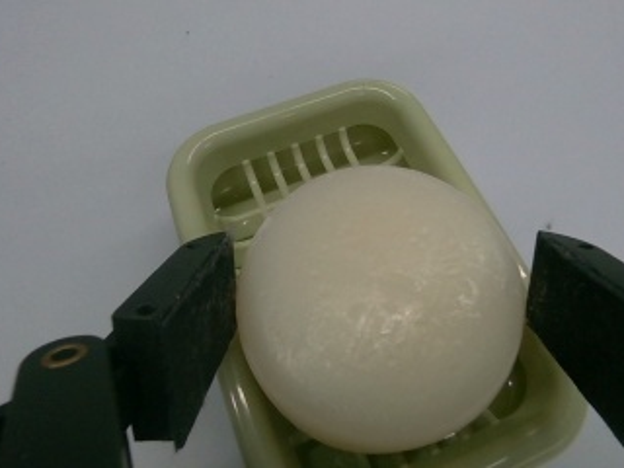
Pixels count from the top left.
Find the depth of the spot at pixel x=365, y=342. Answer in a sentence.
In this image, the depth of the spot at pixel x=365, y=342 is roughly 7.0 centimeters.
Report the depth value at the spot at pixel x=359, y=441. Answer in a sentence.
Along the camera's viewing axis, the spot at pixel x=359, y=441 is 6.9 centimeters out.
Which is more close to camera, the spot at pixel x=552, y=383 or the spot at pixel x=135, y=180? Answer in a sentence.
Measured from the camera, the closer of the spot at pixel x=552, y=383 and the spot at pixel x=135, y=180 is the spot at pixel x=552, y=383.
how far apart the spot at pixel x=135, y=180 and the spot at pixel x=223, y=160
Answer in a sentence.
The distance separating the spot at pixel x=135, y=180 and the spot at pixel x=223, y=160 is roughly 5.0 centimeters.
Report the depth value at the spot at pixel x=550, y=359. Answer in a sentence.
Seen from the camera, the spot at pixel x=550, y=359 lies at a depth of 9.2 centimeters.
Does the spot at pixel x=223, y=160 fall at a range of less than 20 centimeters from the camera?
yes
